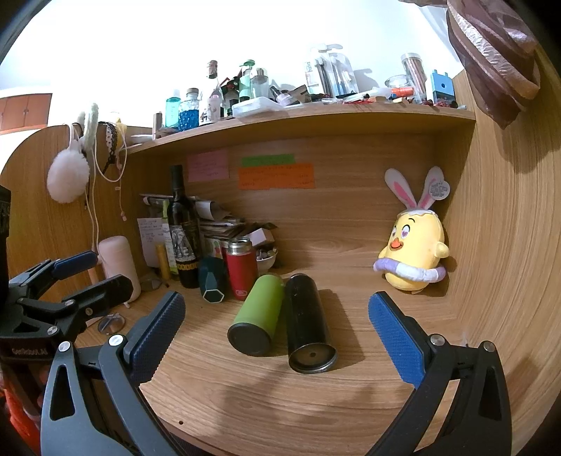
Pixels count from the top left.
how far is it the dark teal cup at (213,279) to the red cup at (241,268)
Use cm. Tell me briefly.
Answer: It comes to 7.0 cm.
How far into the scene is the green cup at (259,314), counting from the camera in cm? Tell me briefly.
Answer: 30.1 cm from the camera.
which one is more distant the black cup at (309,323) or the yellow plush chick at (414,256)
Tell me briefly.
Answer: That would be the yellow plush chick.
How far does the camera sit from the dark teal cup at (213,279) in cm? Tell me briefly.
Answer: About 43.2 cm from the camera.
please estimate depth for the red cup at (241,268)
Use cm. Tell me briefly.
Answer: Estimated at 41.7 cm.
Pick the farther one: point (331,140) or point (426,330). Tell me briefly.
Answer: Point (331,140) is the farther one.
